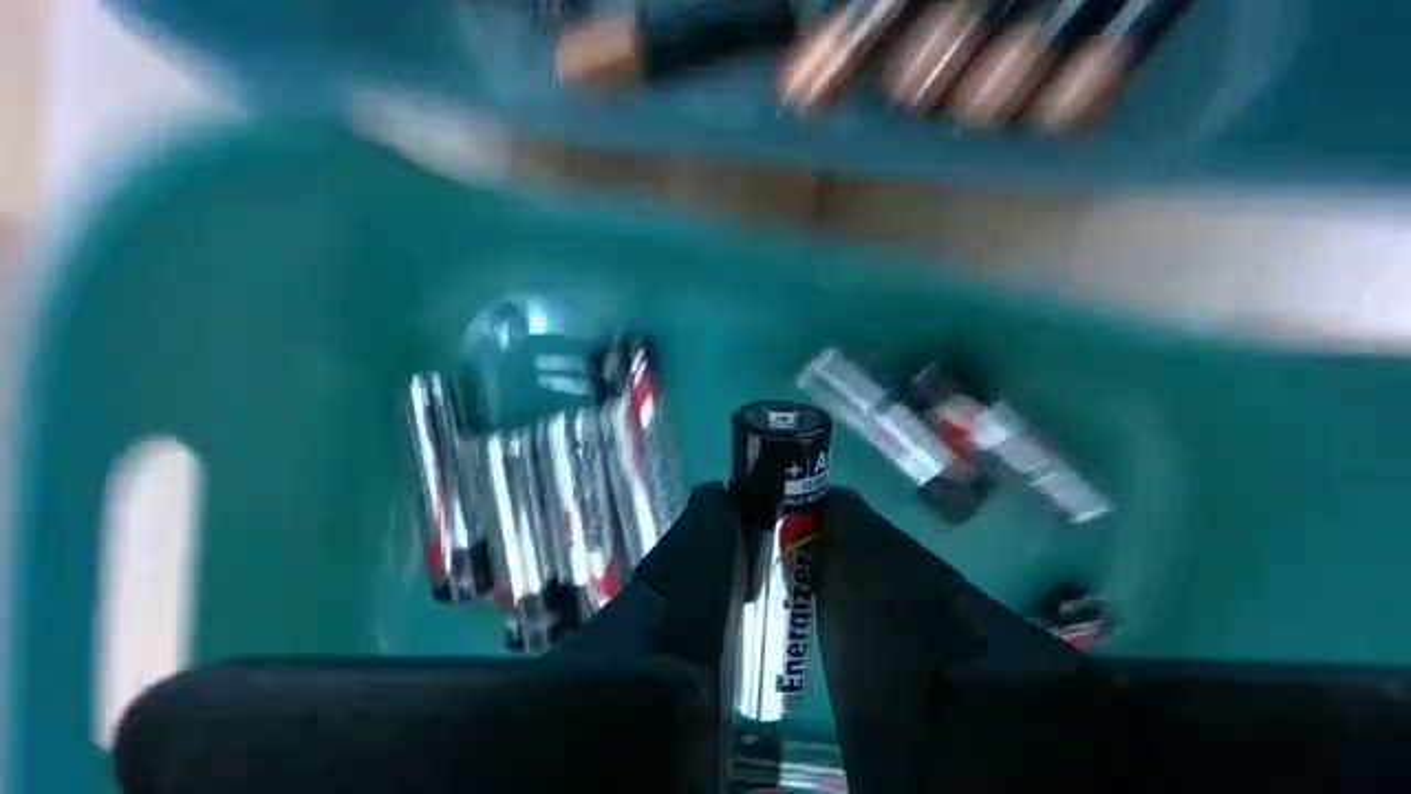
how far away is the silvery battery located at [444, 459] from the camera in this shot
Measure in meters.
The depth is 0.153 m.
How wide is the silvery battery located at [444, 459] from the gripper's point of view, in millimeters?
I'd say 14 mm.
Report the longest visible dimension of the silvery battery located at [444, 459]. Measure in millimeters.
Best guess, 50 mm.
